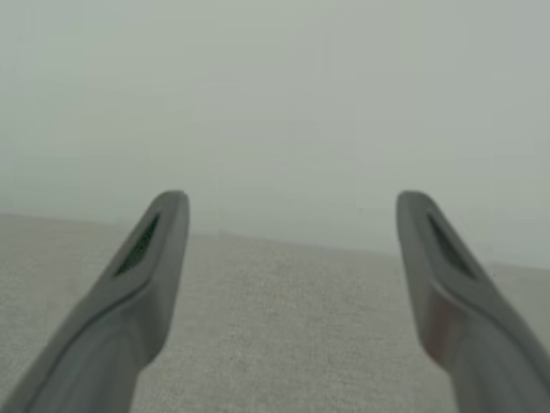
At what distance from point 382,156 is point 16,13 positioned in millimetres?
470

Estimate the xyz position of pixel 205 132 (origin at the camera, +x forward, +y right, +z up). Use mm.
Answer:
(641, -85, 92)

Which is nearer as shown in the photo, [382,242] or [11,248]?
[11,248]

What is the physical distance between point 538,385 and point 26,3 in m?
0.692

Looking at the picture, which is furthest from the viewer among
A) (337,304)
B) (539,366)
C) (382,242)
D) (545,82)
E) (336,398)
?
(382,242)

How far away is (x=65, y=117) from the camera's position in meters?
0.664

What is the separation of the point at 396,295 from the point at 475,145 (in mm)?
263

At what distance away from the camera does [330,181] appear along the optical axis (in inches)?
25.20

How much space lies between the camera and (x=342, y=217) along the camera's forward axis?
25.79 inches

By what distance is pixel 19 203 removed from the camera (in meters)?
0.723

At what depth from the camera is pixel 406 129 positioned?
1.968 ft

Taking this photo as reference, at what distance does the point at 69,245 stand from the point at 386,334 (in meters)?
0.287

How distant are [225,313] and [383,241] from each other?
32.8cm

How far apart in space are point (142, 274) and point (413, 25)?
1.780 feet

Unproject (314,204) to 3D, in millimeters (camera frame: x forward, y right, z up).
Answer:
(655, 49, 4)

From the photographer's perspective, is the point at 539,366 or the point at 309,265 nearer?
the point at 539,366

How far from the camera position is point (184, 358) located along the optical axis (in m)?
0.334

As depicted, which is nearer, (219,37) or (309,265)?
(309,265)

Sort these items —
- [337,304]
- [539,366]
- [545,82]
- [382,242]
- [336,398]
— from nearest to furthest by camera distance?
[539,366]
[336,398]
[337,304]
[545,82]
[382,242]

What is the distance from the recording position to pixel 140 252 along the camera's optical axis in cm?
9.3

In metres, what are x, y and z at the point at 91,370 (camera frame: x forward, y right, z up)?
(0.071, -0.024, -0.022)

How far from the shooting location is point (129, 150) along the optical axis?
2.188ft

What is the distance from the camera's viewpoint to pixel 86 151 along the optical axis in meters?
0.677
